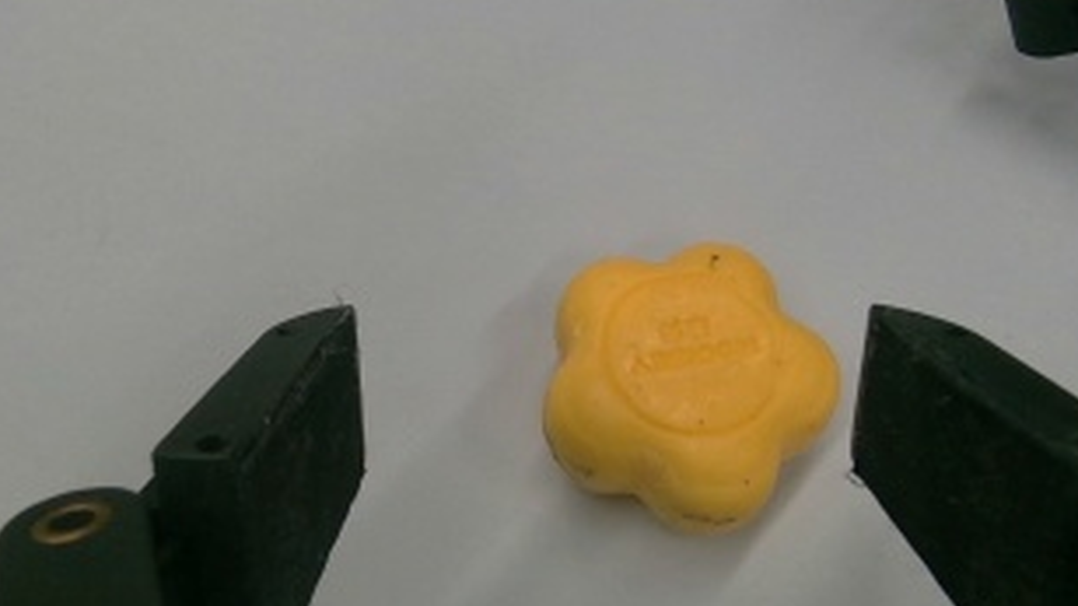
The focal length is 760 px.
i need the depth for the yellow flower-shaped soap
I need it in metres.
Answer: Around 0.154 meters.
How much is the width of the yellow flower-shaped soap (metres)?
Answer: Around 0.058 meters.
